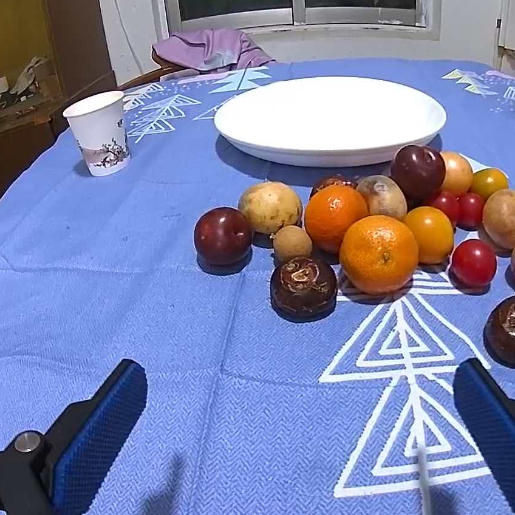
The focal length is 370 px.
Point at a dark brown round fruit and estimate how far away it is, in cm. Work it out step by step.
Position in the image: (221, 233)
Opposite edges: (223, 207), (223, 265)
Span in the image = 265 − 207 = 58 px
Physical span ≈ 3.9 cm
Depth = focal length × physical span / span in the image = 370 × 3.9 / 58 = 24.9 cm
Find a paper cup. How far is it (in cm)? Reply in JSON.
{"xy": [93, 118], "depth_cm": 33.0}
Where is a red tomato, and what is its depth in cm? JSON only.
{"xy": [475, 260], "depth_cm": 21.6}
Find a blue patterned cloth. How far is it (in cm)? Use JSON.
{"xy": [255, 512], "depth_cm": 13.2}
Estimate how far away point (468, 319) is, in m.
0.209
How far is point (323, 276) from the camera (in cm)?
21.6
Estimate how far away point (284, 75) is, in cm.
60.4
